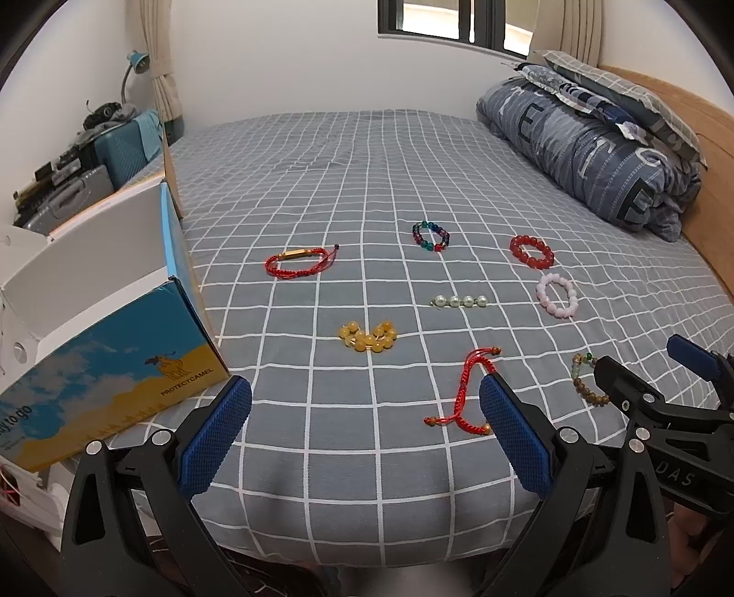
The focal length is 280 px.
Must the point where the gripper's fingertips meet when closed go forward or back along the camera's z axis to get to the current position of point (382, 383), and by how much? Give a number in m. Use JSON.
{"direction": "forward", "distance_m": 0.087}

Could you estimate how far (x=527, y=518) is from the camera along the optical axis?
0.429 ft

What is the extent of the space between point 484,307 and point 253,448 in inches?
10.06

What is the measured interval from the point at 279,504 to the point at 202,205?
556 millimetres

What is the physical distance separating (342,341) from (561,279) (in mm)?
299

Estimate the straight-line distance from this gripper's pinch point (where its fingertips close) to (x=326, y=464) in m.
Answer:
0.089

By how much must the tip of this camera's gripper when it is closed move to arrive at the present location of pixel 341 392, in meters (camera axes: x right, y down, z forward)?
(-0.018, 0.036, 0.080)

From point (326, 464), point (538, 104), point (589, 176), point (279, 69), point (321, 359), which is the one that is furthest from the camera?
point (279, 69)

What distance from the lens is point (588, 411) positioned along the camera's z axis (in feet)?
0.601

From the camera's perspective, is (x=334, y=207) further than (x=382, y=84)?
No

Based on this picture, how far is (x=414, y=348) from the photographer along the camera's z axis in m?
0.244

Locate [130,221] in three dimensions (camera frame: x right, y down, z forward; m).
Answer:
(-0.300, -0.103, 0.257)

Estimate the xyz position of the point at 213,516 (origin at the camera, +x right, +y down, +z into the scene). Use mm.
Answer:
(-108, 153, 135)

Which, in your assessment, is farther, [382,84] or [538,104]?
[382,84]

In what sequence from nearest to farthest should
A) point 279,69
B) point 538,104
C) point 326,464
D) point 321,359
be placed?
point 326,464
point 321,359
point 538,104
point 279,69

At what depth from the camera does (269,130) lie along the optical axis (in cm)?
89.8

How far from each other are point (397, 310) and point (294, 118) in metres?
1.084

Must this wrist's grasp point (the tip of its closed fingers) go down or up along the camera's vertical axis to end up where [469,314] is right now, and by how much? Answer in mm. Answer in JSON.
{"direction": "up", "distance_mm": 22}

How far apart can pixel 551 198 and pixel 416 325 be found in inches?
23.63

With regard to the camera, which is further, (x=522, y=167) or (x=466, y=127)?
(x=466, y=127)

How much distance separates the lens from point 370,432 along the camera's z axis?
0.609ft

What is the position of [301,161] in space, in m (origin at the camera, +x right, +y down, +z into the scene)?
(-0.170, -0.373, 0.675)

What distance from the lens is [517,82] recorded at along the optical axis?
2.449 ft

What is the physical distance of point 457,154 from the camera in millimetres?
772

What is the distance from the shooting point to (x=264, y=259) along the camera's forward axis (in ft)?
1.107

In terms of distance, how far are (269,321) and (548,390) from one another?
273 mm

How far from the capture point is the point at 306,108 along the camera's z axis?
101.2cm
